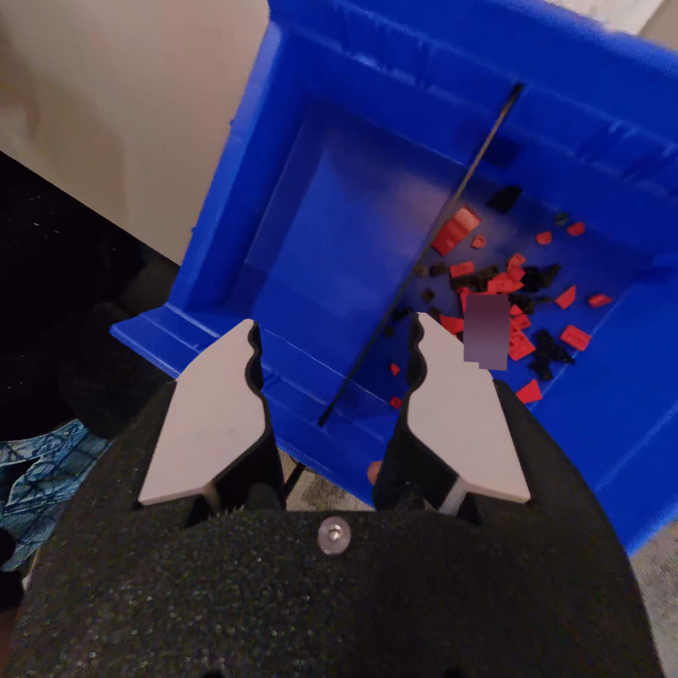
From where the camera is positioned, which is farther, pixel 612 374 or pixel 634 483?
pixel 612 374

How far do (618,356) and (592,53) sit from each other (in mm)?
154

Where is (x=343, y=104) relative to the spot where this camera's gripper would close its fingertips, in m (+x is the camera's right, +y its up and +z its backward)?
(0.005, 0.162, -0.064)

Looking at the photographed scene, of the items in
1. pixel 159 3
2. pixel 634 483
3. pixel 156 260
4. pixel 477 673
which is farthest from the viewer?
pixel 156 260

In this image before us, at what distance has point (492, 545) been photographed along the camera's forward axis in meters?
0.048

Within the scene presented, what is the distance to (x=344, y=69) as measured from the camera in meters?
0.174

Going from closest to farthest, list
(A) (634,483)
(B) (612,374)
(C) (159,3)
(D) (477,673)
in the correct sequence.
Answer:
(D) (477,673)
(A) (634,483)
(B) (612,374)
(C) (159,3)

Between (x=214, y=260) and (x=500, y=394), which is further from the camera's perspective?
(x=214, y=260)

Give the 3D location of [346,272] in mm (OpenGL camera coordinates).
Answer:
(6, 54, -231)

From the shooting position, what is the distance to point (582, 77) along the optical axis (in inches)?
4.38

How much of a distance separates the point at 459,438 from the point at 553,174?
0.179 m

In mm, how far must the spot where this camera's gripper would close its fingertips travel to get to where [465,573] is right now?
111

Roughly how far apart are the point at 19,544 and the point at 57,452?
0.115 m

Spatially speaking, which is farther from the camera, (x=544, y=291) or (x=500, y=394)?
(x=544, y=291)

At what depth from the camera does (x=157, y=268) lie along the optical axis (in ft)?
1.047

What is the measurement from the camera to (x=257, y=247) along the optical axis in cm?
24.4

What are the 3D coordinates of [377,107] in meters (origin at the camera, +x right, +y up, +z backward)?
(0.026, 0.156, -0.192)

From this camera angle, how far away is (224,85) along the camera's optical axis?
230 mm

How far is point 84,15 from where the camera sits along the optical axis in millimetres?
245

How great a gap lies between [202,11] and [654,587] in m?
1.619

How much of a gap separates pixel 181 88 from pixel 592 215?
1.066 feet

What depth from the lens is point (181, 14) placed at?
22.8 cm

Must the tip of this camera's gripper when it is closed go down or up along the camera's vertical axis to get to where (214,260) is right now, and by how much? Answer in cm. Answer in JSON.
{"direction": "up", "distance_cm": 5.0}

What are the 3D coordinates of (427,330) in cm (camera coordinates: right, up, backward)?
(3.5, 0.3, -11.2)

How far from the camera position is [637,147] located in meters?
0.125

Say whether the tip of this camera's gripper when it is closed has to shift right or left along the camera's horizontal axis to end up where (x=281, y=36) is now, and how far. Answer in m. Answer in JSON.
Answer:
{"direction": "left", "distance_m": 0.033}
